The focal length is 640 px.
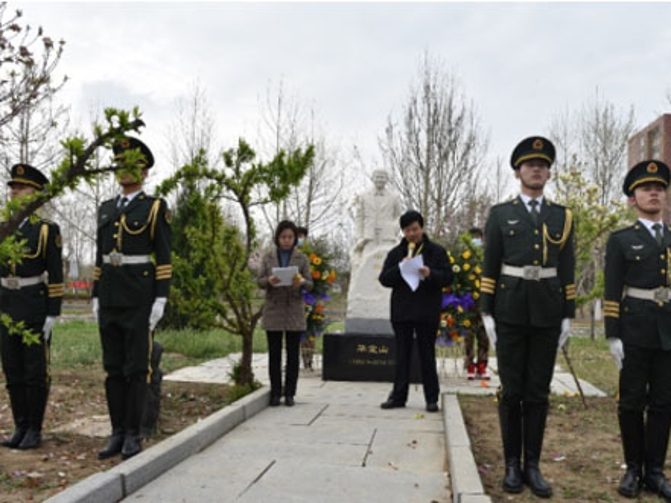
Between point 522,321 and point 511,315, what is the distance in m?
0.07

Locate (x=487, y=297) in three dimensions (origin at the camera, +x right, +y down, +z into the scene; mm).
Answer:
(992, 297, 4119)

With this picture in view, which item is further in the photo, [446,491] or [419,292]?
[419,292]

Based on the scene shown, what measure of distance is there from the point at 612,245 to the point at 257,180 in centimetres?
340

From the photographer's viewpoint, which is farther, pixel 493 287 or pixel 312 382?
pixel 312 382

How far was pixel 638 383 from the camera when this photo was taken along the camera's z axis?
390cm

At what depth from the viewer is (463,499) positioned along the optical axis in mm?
3400

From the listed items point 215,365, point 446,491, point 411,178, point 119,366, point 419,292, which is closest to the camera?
point 446,491

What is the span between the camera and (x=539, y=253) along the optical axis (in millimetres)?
3977

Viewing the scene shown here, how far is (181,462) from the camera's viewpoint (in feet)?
14.9

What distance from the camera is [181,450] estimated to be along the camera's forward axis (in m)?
4.56

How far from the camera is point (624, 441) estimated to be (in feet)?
13.0

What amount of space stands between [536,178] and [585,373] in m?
6.25

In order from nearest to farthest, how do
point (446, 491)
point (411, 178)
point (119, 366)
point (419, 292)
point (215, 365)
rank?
point (446, 491)
point (119, 366)
point (419, 292)
point (215, 365)
point (411, 178)

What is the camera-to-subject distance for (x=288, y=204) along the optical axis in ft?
72.5

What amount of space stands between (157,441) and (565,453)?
315cm

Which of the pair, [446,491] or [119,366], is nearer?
[446,491]

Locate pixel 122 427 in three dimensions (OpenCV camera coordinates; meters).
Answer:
(-1.56, 1.30, 4.69)

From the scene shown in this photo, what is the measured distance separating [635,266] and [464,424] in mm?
2233

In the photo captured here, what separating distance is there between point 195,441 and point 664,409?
3242mm

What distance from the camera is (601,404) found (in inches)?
265

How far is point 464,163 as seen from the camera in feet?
69.5

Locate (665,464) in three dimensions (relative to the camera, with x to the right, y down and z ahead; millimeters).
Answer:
(2370, 1528, 4516)
